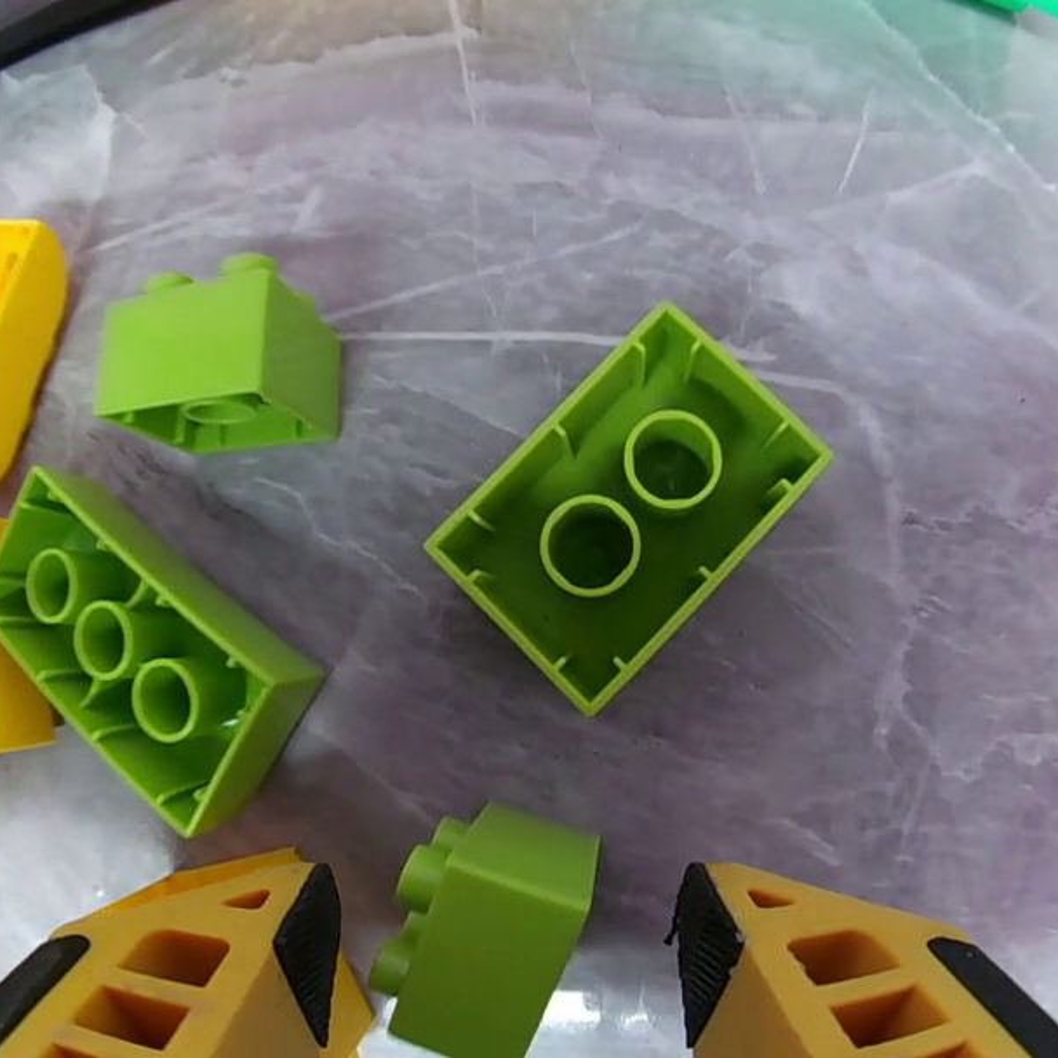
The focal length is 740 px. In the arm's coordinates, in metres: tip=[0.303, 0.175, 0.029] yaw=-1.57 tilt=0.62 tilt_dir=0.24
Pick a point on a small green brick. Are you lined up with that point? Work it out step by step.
Small green brick: at (491, 931)
Where the gripper would land if lowered vertically: (517, 900)
Offset right in the image ≈ -0.002 m
Offset up in the image ≈ -0.002 m
Image right, in the arm's axes = (cos(yaw), sin(yaw)) = (cos(-1.57), sin(-1.57)) = (0.001, -1.000)
Image up, in the arm's axes = (-sin(yaw), cos(yaw)) = (1.000, 0.001)
Move = offset right * image right + offset up * image up = -0.002 * (0.001, -1.000) + (-0.002) * (1.000, 0.001) = (-0.002, 0.002) m
New position = tip + move = (0.303, 0.175) + (-0.002, 0.002) = (0.301, 0.177) m
Distance to move = sqrt((-0.002)^2 + 0.002^2) = 0.003 m
Lined up (within 0.02 m)? 0.003 < 0.02, so yes
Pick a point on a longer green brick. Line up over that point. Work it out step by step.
Longer green brick: at (143, 644)
Where the gripper would land if lowered vertically: (517, 900)
Offset right in the image ≈ -0.062 m
Offset up in the image ≈ 0.034 m
Image right, in the arm's axes = (cos(yaw), sin(yaw)) = (cos(-1.57), sin(-1.57)) = (0.001, -1.000)
Image up, in the arm's axes = (-sin(yaw), cos(yaw)) = (1.000, 0.001)
Move = offset right * image right + offset up * image up = -0.062 * (0.001, -1.000) + 0.034 * (1.000, 0.001) = (0.034, 0.062) m
New position = tip + move = (0.303, 0.175) + (0.034, 0.062) = (0.337, 0.237) m
Distance to move = sqrt(0.034^2 + 0.062^2) = 0.071 m
Lined up before the move (within 0.02 m)? 0.071 >= 0.02, so no
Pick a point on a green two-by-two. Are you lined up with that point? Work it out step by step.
Green two-by-two: at (630, 505)
Where the gripper would land if lowered vertically: (517, 900)
Offset right in the image ≈ 0.016 m
Offset up in the image ≈ 0.054 m
Image right, in the arm's axes = (cos(yaw), sin(yaw)) = (cos(-1.57), sin(-1.57)) = (0.001, -1.000)
Image up, in the arm's axes = (-sin(yaw), cos(yaw)) = (1.000, 0.001)
Move = offset right * image right + offset up * image up = 0.016 * (0.001, -1.000) + 0.054 * (1.000, 0.001) = (0.054, -0.016) m
New position = tip + move = (0.303, 0.175) + (0.054, -0.016) = (0.357, 0.159) m
Distance to move = sqrt(0.054^2 + (-0.016)^2) = 0.056 m
Lined up (within 0.02 m)? 0.056 >= 0.02, so no
